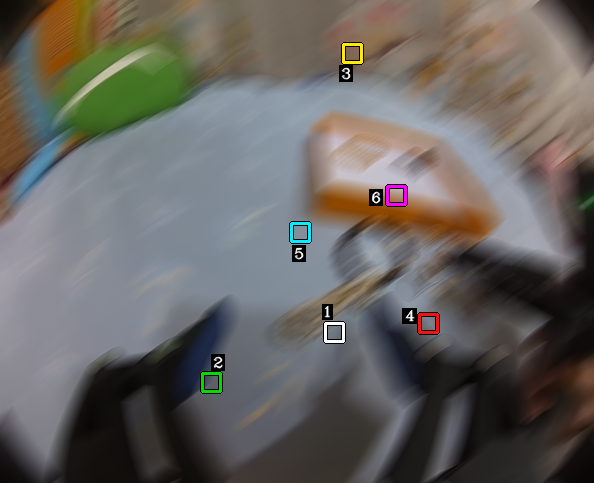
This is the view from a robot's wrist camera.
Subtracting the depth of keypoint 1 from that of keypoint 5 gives 2.1 inches.
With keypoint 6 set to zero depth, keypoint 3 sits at 5.9 inches.
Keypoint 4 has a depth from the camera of 5.4 inches.
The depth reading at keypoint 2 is 3.9 inches.
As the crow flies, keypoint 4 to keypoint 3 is 22.2 inches.
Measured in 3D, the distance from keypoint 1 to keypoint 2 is 3.1 inches.
